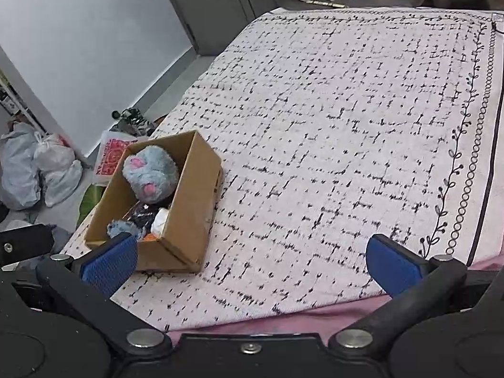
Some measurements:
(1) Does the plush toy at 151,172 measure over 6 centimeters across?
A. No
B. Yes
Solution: B
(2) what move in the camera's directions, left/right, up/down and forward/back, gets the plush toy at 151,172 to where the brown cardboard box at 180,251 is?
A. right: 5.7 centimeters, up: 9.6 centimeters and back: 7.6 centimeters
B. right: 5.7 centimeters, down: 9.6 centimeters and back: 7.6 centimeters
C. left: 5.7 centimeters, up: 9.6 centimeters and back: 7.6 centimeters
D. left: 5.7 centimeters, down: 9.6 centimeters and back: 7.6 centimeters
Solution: B
